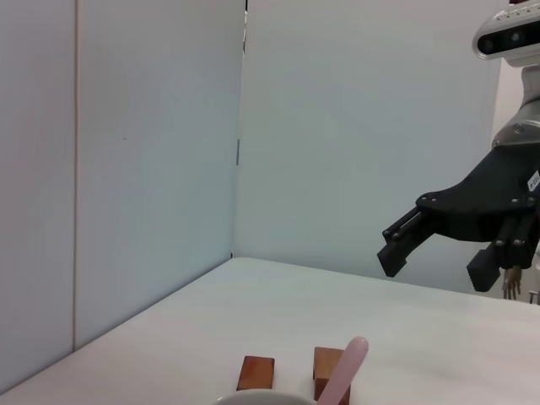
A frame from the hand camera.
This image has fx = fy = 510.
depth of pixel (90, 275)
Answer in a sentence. Seen from the camera, pixel (90, 275) lies at a depth of 52.3 centimeters.
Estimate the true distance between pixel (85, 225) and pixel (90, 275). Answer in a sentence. The estimated distance from pixel (90, 275) to pixel (85, 225) is 5.4 centimeters.
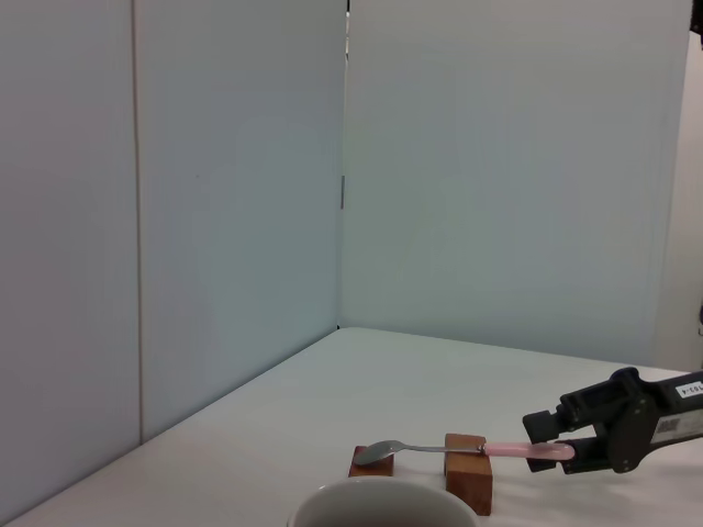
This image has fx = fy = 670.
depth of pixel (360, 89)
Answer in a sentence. Seen from the camera, pixel (360, 89) lies at a depth of 85.7 centimeters.
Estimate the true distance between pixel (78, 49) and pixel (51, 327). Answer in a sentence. The estimated distance from pixel (51, 327) to pixel (78, 49) is 18.0 centimeters.
